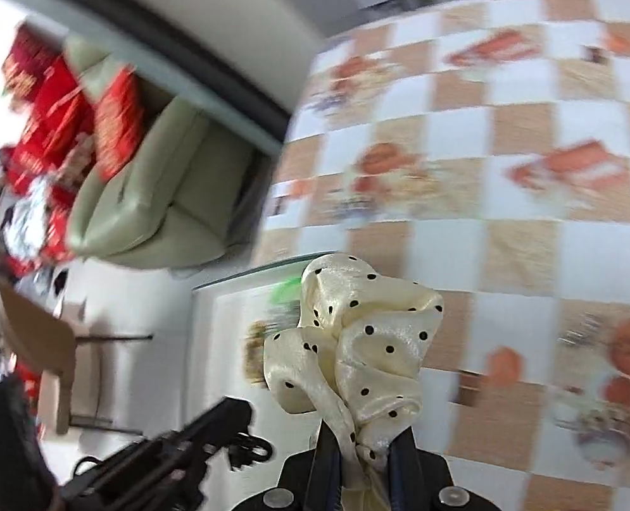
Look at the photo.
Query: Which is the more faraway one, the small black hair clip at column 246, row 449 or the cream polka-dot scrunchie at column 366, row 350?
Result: The small black hair clip.
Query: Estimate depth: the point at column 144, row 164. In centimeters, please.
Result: 97.9 centimeters.
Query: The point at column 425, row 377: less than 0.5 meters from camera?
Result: Yep.
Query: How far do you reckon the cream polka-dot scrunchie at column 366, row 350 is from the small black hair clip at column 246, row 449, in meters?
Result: 0.135 meters.
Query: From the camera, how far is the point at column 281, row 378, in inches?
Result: 4.5 inches.
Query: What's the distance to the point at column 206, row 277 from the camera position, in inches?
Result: 59.7 inches.
